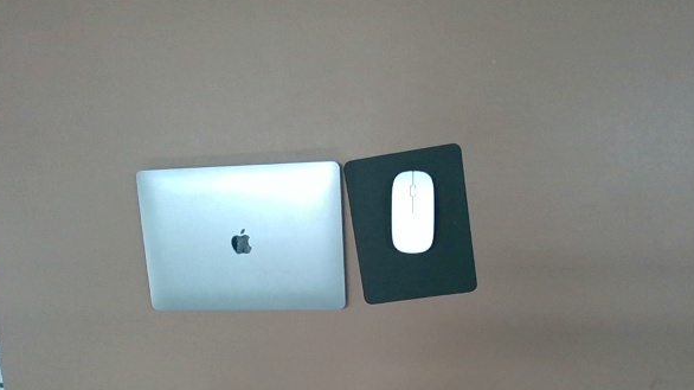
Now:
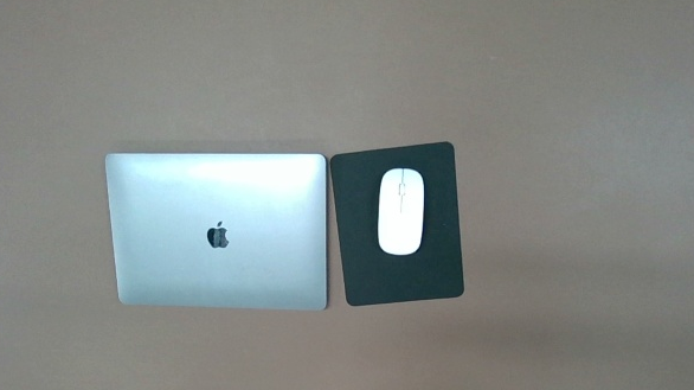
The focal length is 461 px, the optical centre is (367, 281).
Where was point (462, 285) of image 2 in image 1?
[475, 280]
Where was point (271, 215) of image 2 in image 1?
[291, 220]
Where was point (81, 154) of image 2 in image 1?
[114, 173]
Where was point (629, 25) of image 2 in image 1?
[625, 22]
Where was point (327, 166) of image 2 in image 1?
[341, 172]
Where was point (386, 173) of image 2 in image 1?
[397, 176]
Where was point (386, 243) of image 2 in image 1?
[400, 242]
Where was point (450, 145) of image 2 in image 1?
[457, 146]
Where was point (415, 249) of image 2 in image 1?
[427, 247]
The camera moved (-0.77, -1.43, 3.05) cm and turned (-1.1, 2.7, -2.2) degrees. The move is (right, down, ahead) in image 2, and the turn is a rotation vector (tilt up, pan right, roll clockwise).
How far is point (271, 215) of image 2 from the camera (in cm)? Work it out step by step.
Match in image 1: (291, 220)
Lens distortion: small
With the camera's turn undone = (291, 220) rotated by (1.1, -2.7, 2.2) degrees = (271, 207)
Disparity in y = 207 - 215 = -8 px, too small to triangulate
Depth by eye ≈ 62.1 cm
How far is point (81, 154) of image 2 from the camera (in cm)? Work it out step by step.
Match in image 1: (114, 173)
Lens distortion: small
With the camera's turn undone = (114, 173) rotated by (1.1, -2.7, 2.2) degrees = (88, 150)
Disparity in x = 88 - 81 = 7 px, too small to triangulate
Depth by eye ≈ 62.9 cm
